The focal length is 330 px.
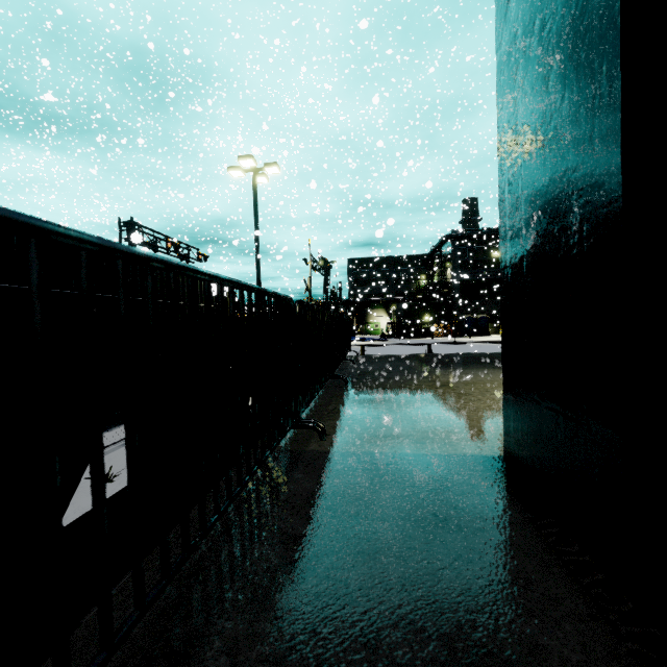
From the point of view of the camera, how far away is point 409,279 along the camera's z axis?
63719 millimetres

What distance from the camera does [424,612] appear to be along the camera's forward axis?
91 cm

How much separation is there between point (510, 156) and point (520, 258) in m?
0.53

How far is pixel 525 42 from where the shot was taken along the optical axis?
1.45 meters

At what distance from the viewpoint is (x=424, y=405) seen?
3109 mm

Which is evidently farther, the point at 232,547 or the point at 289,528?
the point at 289,528

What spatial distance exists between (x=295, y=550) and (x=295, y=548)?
0.01m

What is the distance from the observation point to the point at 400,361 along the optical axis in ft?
22.1

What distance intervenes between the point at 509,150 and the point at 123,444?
8.22 meters

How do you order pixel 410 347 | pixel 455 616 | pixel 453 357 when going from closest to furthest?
1. pixel 455 616
2. pixel 453 357
3. pixel 410 347

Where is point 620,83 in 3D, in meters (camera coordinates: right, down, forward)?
(0.79, -0.68, 0.91)

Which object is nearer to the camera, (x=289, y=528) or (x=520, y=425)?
(x=289, y=528)

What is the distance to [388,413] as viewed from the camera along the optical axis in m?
2.90

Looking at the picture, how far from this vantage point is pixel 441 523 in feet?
4.26

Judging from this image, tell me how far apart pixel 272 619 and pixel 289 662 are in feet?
0.43

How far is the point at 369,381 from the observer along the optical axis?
4.47 metres

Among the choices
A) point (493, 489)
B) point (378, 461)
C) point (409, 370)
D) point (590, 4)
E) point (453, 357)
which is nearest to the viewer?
point (590, 4)

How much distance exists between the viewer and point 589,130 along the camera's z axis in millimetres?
1049

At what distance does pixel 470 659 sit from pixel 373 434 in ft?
5.24

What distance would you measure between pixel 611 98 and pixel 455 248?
165ft

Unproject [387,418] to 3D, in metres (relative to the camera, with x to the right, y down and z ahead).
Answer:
(0.44, 0.70, 2.75)

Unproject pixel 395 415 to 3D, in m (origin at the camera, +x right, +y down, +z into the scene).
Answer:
(0.53, 0.69, 2.83)

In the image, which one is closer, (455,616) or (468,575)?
(455,616)
